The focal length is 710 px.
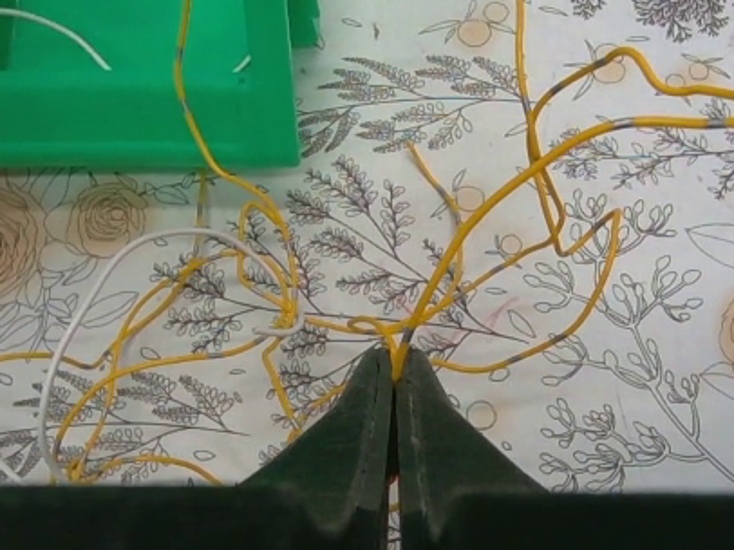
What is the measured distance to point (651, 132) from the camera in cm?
22.9

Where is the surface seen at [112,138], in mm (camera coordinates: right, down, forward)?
(-72, -39, 206)

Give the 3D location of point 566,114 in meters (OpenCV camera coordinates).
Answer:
(0.066, -0.053, 0.233)

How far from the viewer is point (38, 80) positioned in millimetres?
200

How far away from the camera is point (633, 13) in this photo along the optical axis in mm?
238

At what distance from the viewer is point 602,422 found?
0.692 ft

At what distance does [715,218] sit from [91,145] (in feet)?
0.63

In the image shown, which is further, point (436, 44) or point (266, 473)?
point (436, 44)

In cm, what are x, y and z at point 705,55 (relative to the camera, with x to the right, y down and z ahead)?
(11.5, -7.4, 23.3)

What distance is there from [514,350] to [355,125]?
0.09 meters

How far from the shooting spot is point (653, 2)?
239 millimetres

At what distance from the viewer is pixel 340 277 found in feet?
0.74

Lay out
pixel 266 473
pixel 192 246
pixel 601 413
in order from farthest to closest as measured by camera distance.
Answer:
pixel 192 246, pixel 601 413, pixel 266 473

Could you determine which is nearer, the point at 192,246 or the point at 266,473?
the point at 266,473

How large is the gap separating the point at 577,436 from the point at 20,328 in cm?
17.9

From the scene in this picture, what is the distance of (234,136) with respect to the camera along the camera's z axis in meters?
0.20

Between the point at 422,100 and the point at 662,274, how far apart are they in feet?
0.32

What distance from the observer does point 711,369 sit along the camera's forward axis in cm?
21.1

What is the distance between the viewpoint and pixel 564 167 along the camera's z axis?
0.23m

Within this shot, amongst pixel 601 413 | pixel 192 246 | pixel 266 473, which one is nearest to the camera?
pixel 266 473

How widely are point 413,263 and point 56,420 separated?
0.12m

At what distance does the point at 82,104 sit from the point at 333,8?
3.70 inches
